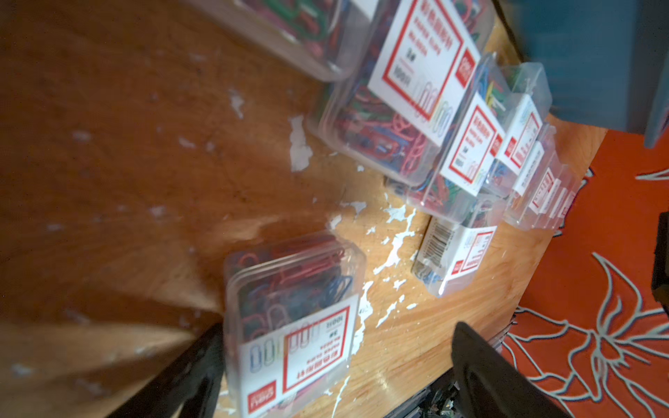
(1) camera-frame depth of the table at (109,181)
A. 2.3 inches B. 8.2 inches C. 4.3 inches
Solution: A. 2.3 inches
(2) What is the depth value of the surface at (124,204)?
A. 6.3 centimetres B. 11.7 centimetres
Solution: A. 6.3 centimetres
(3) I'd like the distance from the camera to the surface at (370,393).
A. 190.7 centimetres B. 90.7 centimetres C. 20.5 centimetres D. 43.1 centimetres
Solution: C. 20.5 centimetres
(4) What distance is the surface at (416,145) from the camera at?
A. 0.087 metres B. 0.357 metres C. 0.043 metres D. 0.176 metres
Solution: A. 0.087 metres
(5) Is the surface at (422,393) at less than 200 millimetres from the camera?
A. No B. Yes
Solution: A. No
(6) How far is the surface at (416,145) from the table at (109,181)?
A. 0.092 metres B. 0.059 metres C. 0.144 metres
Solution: A. 0.092 metres
